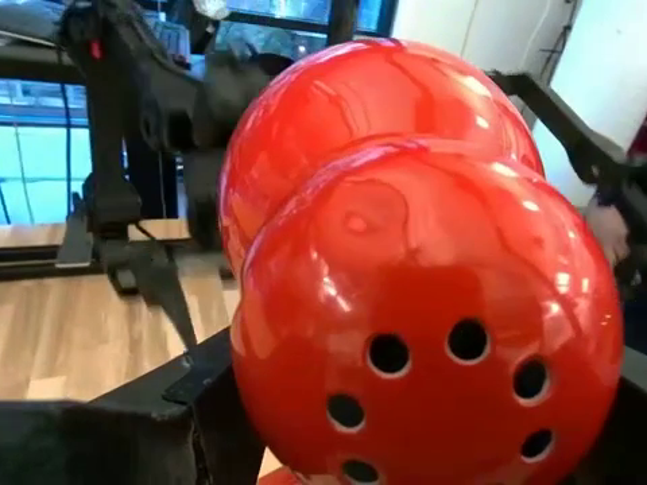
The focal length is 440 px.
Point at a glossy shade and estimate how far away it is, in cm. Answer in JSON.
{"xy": [423, 244], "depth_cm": 5.8}
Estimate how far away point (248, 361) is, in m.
0.07
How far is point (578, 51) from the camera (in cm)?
292.3
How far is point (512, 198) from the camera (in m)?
0.06
